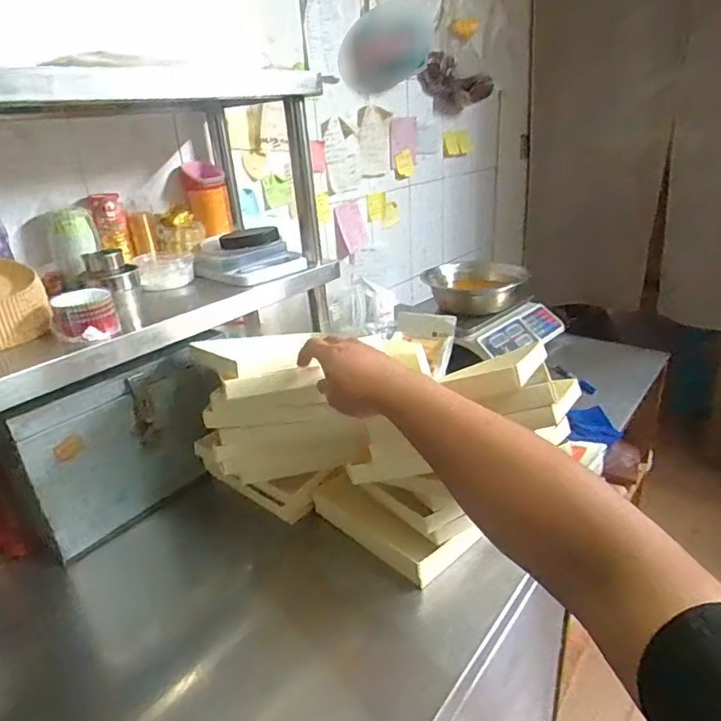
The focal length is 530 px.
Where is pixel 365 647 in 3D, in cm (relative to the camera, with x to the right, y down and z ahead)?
(0.6, 34.9, 64.5)

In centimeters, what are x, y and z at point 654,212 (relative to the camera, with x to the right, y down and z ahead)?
(109.7, -55.0, 197.8)

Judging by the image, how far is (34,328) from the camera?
28.33 inches

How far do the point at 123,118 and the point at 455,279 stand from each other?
0.834 metres

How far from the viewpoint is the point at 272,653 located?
667 millimetres

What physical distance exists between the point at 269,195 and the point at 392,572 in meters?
0.888

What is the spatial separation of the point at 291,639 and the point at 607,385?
961mm

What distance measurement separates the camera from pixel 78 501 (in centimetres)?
75.8

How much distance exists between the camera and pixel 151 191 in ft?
3.313

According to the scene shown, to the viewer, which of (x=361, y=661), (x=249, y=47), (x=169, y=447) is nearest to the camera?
(x=361, y=661)

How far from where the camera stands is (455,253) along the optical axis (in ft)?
6.269

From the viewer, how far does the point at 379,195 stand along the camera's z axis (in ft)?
5.000

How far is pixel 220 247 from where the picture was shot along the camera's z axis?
97.3 cm

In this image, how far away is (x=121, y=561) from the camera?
1.004 meters

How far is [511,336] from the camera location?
1261mm

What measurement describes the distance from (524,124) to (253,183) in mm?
1380

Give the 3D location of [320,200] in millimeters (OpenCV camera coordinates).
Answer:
(-101, -406, 1343)

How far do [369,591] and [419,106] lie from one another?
1.383 m

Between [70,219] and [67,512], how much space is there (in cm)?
46.0

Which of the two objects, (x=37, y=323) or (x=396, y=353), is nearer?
(x=37, y=323)

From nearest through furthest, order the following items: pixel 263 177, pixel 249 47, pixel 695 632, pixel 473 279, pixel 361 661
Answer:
pixel 695 632 → pixel 361 661 → pixel 249 47 → pixel 263 177 → pixel 473 279

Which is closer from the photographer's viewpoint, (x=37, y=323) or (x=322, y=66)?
(x=37, y=323)

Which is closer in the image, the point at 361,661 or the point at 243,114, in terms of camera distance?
the point at 361,661
